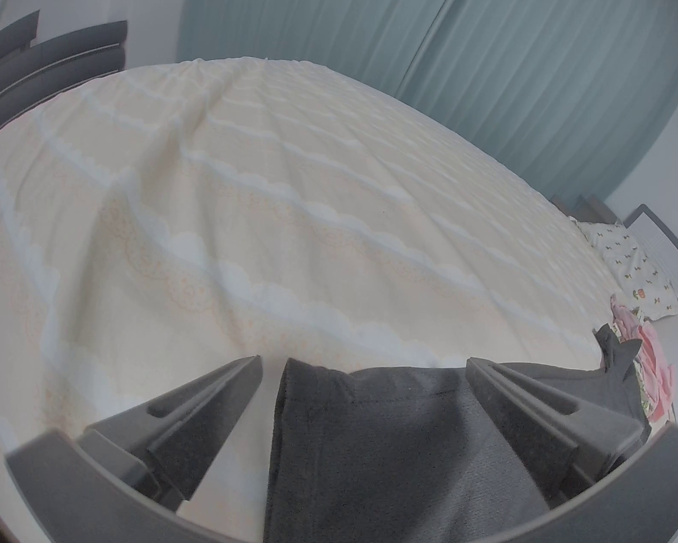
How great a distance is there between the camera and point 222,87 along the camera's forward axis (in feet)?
0.836

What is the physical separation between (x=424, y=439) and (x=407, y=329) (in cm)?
5.9

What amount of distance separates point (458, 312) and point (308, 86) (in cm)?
53.5

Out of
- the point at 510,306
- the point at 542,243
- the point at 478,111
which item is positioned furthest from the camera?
the point at 478,111

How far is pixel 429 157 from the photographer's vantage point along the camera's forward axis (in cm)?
34.4

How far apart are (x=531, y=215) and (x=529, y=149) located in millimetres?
1008

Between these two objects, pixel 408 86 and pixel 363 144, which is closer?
pixel 363 144

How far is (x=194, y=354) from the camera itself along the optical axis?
0.269ft

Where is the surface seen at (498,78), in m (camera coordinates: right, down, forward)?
(0.818, -1.006, 0.729)

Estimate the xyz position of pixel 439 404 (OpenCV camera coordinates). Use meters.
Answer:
(0.046, 0.064, 0.091)

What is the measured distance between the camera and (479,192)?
0.335 meters

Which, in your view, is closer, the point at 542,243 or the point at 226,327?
the point at 226,327

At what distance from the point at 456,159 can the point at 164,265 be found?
1.799 feet

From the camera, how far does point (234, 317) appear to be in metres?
0.097

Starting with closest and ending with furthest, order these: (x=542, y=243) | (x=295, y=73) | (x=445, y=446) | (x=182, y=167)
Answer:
(x=445, y=446) < (x=182, y=167) < (x=542, y=243) < (x=295, y=73)

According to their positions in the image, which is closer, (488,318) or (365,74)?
(488,318)

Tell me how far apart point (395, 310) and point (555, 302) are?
0.855 feet

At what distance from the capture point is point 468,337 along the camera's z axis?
0.133 metres

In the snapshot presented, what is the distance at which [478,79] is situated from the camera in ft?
2.550

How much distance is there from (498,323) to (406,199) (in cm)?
14.4

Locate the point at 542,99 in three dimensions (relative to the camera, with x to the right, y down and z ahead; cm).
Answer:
(109.4, -93.0, 69.7)

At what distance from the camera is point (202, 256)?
10.8cm

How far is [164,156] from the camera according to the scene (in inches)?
5.40
